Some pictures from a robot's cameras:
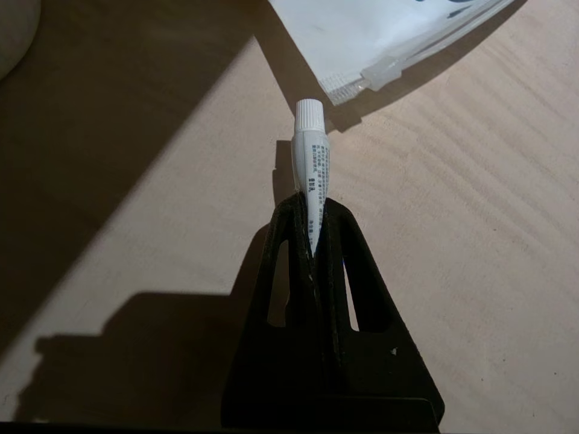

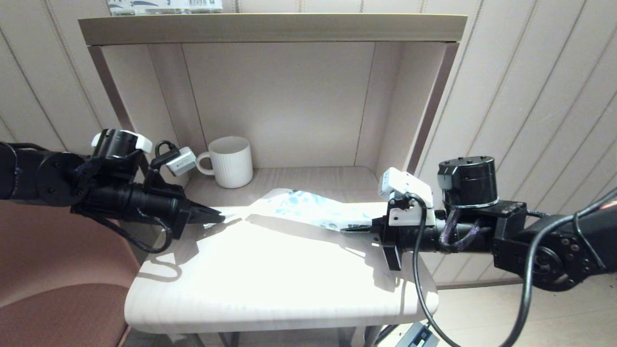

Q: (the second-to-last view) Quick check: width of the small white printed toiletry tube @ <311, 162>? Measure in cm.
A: 1.1
